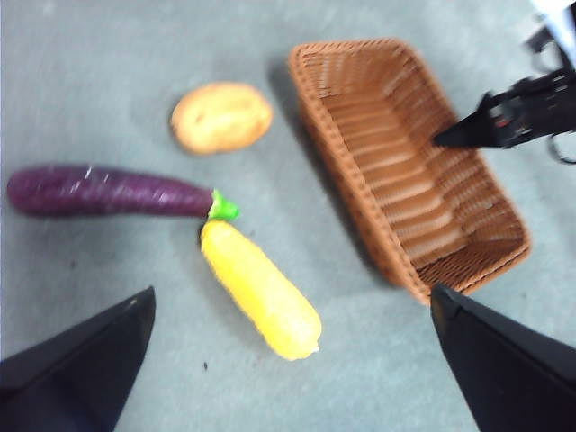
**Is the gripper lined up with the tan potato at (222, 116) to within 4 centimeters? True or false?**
false

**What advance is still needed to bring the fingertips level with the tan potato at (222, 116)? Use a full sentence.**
Along the gripper's pointing direction, the tan potato at (222, 116) lies ahead of the fingertips by 25.7 centimeters.

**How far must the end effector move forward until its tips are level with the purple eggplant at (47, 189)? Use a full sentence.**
Ignoring sideways offset, the purple eggplant at (47, 189) is ahead of the fingertips along the gripper's axis by 16.1 centimeters.

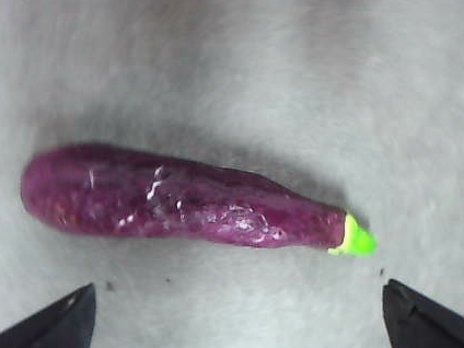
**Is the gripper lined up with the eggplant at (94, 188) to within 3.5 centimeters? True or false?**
false

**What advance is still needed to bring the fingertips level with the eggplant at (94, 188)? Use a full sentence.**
Along the gripper's pointing direction, the eggplant at (94, 188) lies ahead of the fingertips by 7.6 centimeters.

